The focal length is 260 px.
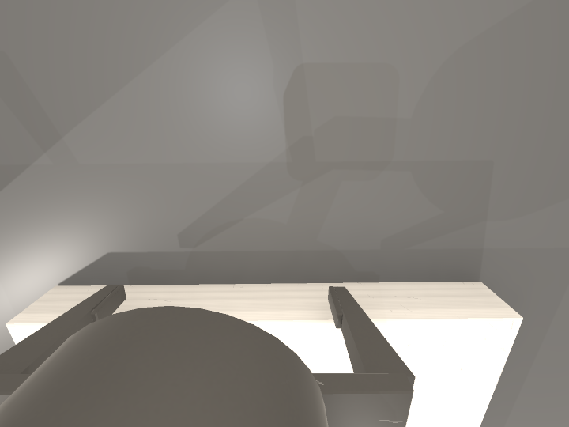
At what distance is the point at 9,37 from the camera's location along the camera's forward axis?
10.1 cm

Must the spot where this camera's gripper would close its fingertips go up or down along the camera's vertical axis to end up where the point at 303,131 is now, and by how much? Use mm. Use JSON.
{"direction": "up", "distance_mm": 71}

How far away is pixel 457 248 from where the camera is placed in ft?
0.44

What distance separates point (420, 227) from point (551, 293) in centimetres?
9.0

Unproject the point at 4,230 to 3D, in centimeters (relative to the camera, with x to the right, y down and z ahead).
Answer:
(-13.8, 0.8, 13.0)

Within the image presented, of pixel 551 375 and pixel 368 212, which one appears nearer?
pixel 368 212

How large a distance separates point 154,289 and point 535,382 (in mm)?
243

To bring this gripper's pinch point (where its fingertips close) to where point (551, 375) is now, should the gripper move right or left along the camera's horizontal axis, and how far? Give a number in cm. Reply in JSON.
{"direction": "right", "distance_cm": 19.7}

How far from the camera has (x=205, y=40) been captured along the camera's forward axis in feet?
0.33

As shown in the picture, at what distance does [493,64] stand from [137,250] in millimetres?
179

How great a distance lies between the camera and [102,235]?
0.430 ft

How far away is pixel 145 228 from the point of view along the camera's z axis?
13.0 cm

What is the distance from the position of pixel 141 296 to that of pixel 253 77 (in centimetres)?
11.6

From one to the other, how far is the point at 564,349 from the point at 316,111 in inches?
8.16

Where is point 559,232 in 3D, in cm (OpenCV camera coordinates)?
(13.8, 1.0, 13.2)

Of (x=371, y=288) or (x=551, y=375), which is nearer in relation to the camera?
(x=371, y=288)

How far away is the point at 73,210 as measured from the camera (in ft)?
0.41

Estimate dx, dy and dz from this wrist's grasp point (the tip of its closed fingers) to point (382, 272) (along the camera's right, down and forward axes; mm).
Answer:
(78, -5, 20)

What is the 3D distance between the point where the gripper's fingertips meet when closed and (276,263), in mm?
30

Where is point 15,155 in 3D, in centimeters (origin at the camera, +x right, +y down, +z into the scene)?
(-11.9, -2.6, 11.7)

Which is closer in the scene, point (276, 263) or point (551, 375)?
point (276, 263)

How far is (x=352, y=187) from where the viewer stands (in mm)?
123

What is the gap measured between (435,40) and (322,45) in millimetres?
44

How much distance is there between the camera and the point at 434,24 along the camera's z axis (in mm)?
100

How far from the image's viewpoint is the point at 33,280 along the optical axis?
0.14 metres
